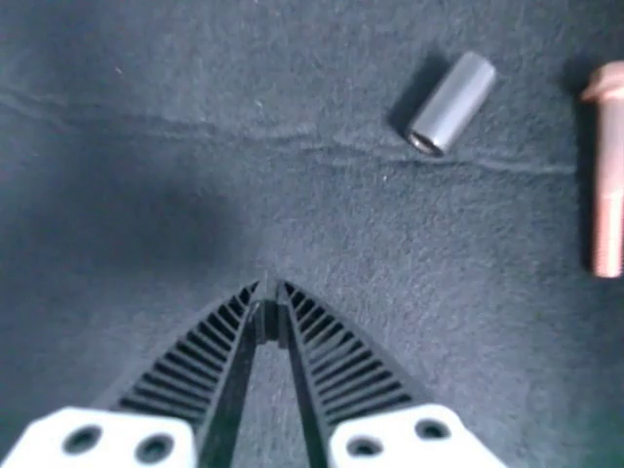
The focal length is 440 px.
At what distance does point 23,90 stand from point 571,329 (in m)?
0.23

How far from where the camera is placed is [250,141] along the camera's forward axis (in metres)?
0.17

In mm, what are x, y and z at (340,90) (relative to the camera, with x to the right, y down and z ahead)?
(11, -55, 172)

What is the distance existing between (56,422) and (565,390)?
15.6 centimetres

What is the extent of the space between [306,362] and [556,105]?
140mm

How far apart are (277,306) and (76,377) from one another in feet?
0.33

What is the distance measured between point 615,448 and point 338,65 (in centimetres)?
17.0

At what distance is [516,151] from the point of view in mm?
165

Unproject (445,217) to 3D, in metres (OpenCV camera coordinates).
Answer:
(0.049, -0.006, 0.163)

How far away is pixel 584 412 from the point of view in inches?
6.02

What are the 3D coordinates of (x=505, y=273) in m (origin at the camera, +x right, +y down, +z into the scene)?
(0.070, 0.015, 0.160)

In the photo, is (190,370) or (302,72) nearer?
(190,370)

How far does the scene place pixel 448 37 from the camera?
171 millimetres

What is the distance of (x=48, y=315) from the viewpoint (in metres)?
0.17

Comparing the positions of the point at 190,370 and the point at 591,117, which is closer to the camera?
the point at 190,370

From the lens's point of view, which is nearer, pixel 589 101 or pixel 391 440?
pixel 391 440

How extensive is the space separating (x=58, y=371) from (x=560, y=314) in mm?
185

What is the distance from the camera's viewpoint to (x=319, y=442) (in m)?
0.08

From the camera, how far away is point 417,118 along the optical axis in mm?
164

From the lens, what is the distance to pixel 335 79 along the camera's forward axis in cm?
17.2

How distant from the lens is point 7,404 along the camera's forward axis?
0.17 metres
